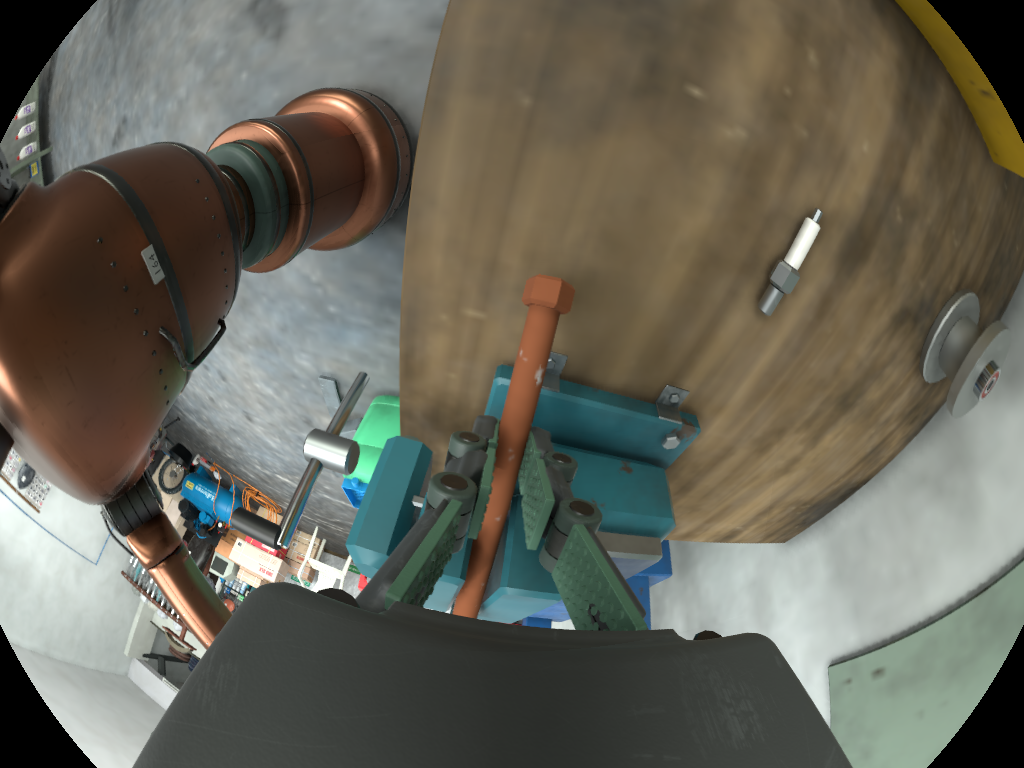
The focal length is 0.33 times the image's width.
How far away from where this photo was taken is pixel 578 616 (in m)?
0.08

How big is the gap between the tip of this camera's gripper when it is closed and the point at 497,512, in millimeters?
31

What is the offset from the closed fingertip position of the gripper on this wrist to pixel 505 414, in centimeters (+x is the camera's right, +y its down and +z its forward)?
(-0.2, -2.1, 0.1)

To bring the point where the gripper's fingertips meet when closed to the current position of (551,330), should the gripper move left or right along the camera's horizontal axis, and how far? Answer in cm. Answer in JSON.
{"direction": "right", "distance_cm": 2.1}

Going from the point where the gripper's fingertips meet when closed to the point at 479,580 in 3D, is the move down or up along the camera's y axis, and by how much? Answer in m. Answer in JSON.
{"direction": "down", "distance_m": 0.076}

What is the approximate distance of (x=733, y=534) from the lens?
0.41 meters

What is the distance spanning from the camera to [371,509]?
18.6cm

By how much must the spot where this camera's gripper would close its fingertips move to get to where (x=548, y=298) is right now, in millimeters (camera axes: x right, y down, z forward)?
(19, -77, -10)

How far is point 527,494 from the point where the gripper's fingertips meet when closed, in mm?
30

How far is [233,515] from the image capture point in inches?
6.65

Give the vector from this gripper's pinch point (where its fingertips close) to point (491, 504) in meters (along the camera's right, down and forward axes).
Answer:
(-0.009, 0.026, 0.002)

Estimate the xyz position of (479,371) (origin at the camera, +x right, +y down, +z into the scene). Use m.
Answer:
(-0.024, -0.009, 0.251)

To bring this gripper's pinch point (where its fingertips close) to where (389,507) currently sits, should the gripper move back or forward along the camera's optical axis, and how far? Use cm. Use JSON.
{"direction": "forward", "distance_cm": 2.4}

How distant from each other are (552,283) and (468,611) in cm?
19.2

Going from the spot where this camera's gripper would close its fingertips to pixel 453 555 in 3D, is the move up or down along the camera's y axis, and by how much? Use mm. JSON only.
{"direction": "down", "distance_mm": 48}

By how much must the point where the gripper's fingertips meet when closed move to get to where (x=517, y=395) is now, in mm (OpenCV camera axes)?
(4, -31, -2)

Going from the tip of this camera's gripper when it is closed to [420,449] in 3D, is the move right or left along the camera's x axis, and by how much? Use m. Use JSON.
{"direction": "left", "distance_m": 0.061}

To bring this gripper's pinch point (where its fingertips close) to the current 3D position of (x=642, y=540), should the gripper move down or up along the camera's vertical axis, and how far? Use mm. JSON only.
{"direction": "down", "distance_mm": 74}
